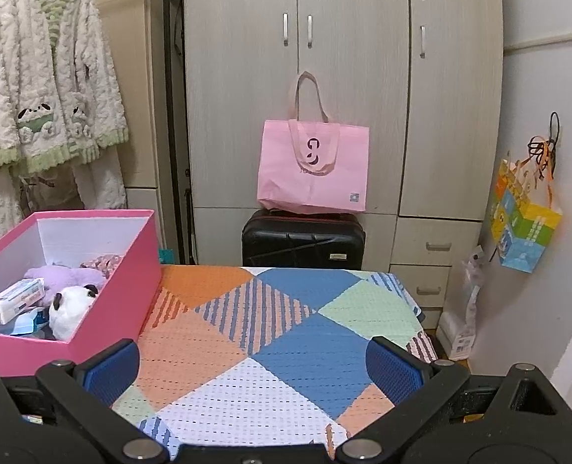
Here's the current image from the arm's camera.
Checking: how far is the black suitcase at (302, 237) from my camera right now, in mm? 1025 mm.
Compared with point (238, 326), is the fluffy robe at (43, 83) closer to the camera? No.
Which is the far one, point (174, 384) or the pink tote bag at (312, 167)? The pink tote bag at (312, 167).
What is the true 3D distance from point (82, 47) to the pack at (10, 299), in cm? 98.8 cm.
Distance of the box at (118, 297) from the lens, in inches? 13.3 in.
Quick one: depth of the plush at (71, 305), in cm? 33.7 cm.
